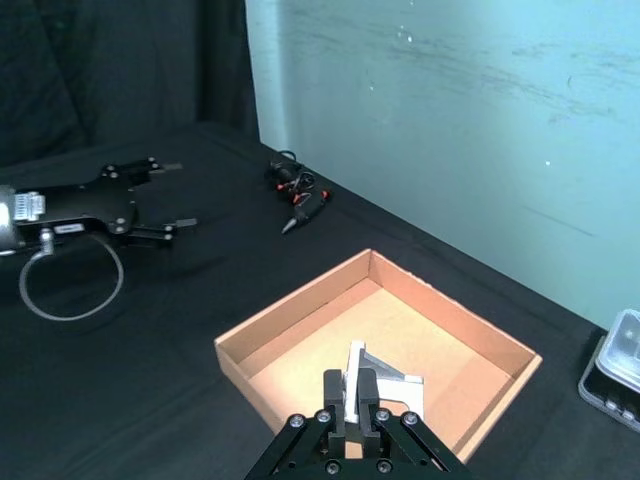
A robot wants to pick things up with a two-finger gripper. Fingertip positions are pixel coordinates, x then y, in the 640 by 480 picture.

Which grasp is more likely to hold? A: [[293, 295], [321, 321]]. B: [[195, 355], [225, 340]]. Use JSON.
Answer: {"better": "A", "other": "slips"}

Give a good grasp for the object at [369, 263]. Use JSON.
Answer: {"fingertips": [[462, 421], [493, 462]]}

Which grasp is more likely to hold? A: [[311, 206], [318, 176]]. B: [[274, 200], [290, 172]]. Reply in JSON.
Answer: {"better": "B", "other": "slips"}

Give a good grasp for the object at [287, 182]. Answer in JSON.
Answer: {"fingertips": [[278, 199], [319, 181]]}

